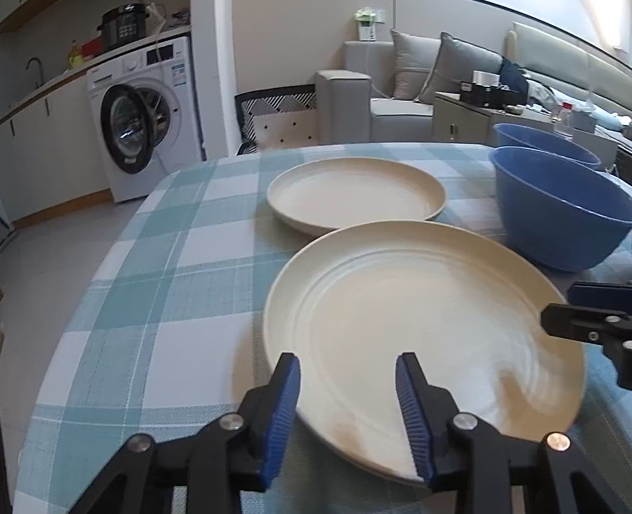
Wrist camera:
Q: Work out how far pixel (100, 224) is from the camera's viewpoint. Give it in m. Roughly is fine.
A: 1.46 m
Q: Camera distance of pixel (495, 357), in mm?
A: 168 mm
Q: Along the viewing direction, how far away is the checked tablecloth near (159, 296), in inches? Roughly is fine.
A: 10 in
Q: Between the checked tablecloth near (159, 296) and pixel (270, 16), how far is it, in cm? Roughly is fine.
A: 208 cm
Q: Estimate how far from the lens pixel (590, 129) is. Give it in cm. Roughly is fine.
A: 78 cm
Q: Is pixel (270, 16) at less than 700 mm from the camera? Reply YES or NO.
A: NO
